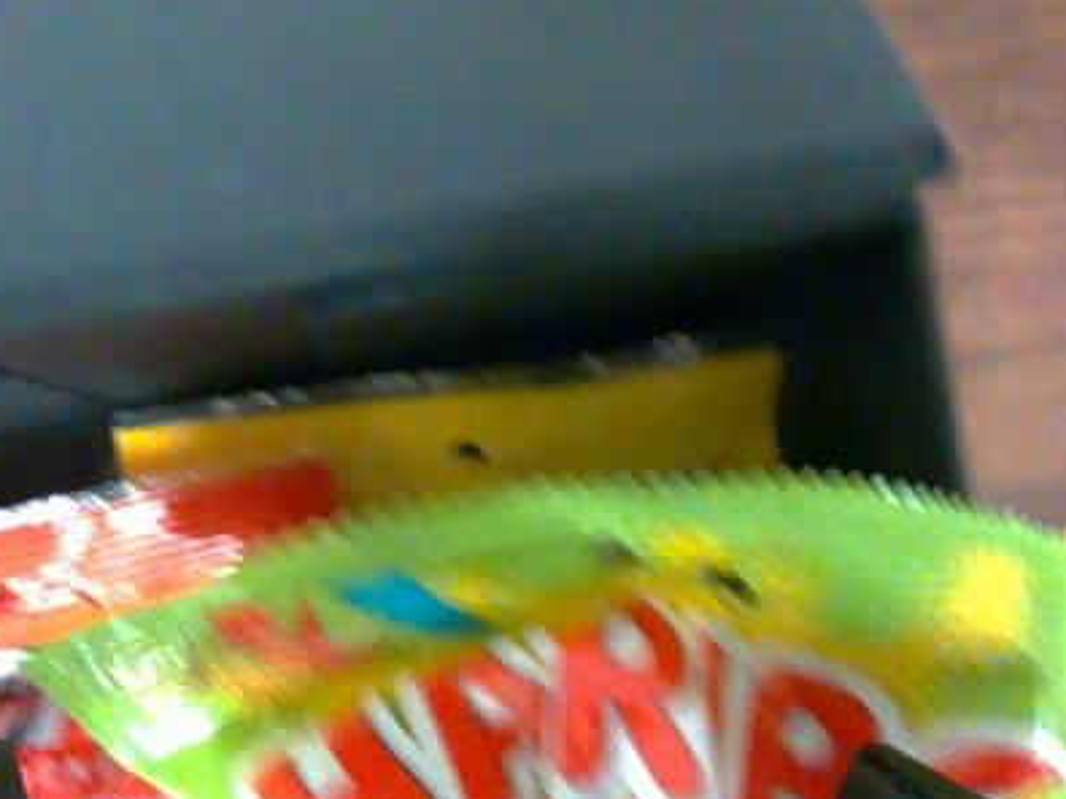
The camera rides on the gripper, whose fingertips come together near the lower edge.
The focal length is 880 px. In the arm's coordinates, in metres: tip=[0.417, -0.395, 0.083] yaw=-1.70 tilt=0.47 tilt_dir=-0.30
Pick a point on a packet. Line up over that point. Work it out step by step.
Packet: at (527, 697)
Spot straight below the gripper: (409, 777)
Error right in the image ≈ 0.014 m
Error up in the image ≈ 0.009 m
Image right, in the arm's axes = (cos(yaw), sin(yaw)) = (cos(-1.70), sin(-1.70)) = (-0.129, -0.992)
Image up, in the arm's axes = (-sin(yaw), cos(yaw)) = (0.992, -0.129)
Move = error right × image right + error up × image up = 0.014 × (-0.129, -0.992) + 0.009 × (0.992, -0.129) = (0.007, -0.015) m
New position = tip + move = (0.417, -0.395) + (0.007, -0.015) = (0.424, -0.410) m
Distance to move = √(0.007² + (-0.015)²) = 0.017 m
Already lined up (within 0.02 m)? 0.017 < 0.02, so yes
